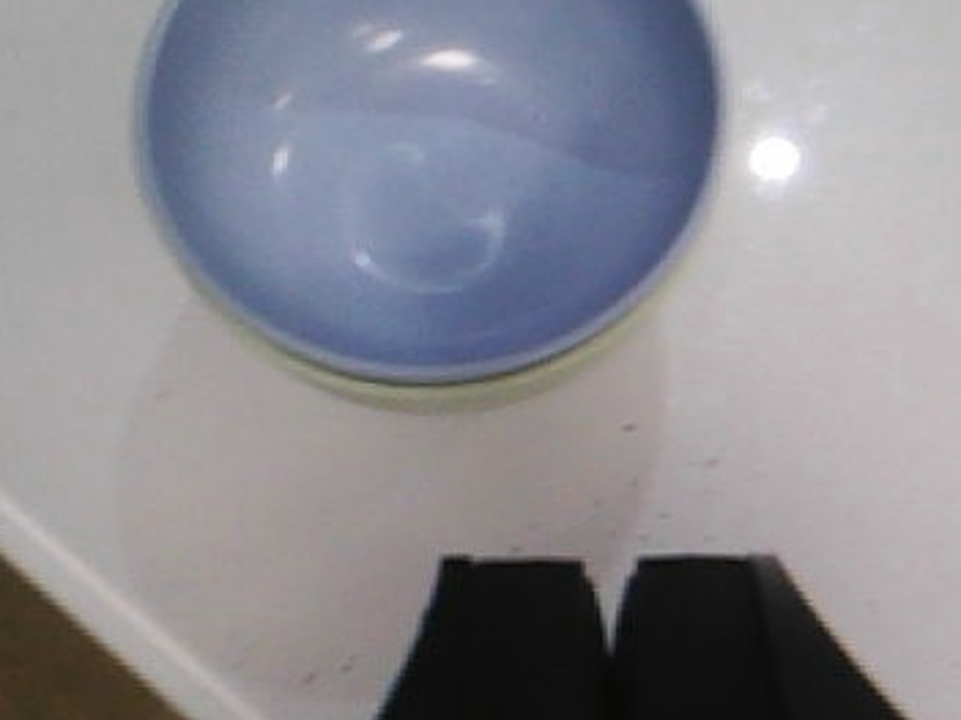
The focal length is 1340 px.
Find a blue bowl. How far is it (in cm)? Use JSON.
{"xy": [425, 94], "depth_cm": 36.7}
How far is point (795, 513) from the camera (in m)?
0.343
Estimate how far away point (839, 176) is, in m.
0.388
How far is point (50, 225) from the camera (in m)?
0.375
